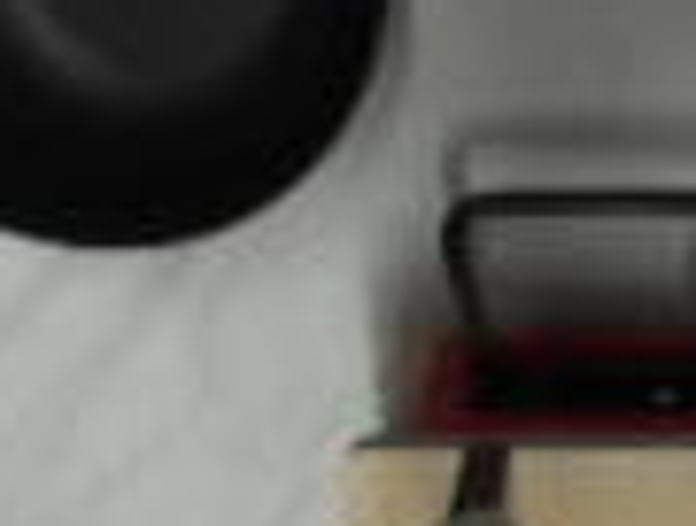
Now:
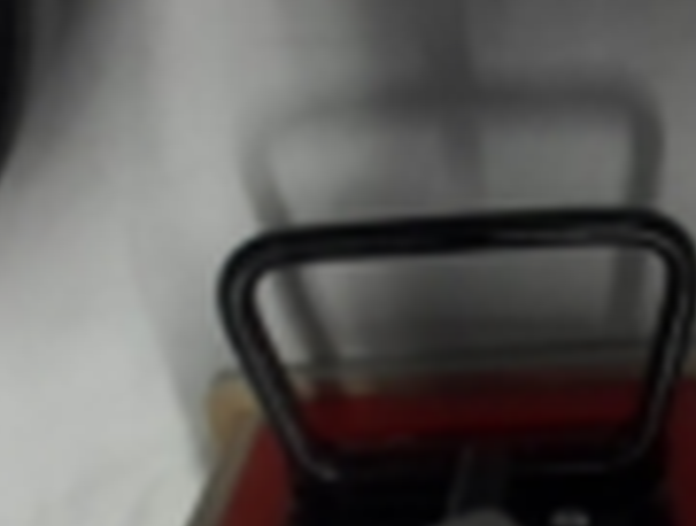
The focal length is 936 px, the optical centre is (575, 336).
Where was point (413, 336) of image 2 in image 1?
[544, 294]
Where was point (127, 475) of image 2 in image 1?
[324, 389]
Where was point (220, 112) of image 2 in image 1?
[436, 126]
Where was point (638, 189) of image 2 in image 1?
out of view
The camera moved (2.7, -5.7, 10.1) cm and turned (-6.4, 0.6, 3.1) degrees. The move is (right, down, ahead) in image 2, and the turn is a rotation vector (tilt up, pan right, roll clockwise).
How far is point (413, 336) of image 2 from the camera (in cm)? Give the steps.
Match in image 1: (544, 294)
Lens distortion: small
With the camera's turn undone = (544, 294) rotated by (6.4, -0.6, -3.1) degrees = (529, 190)
Parallax in y = 190 - 336 = -146 px
Pixels from centre = 190 - 336 = -146 px
Depth = (focal length * move down - pixels from centre * move ahead) / parallax = (936 * (-5.7) - (-146) * 10.1) / (-146) = (-5335.2 - (-1474.6)) / (-146) = -3860.6 / (-146) = 26.4 cm
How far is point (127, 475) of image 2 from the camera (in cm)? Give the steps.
Match in image 1: (324, 389)
Lens distortion: small
With the camera's turn undone = (324, 389) rotated by (6.4, -0.6, -3.1) degrees = (314, 298)
Parallax in x = 314 - 127 = 187 px
Pixels from centre = 314 - 575 = -261 px
Depth = (focal length * move right - pixels from centre * move ahead) / parallax = (936 * 2.7 - (-261) * 10.1) / 187 = (2527.2 - (-2636.1)) / 187 = 5163.3 / 187 = 27.6 cm
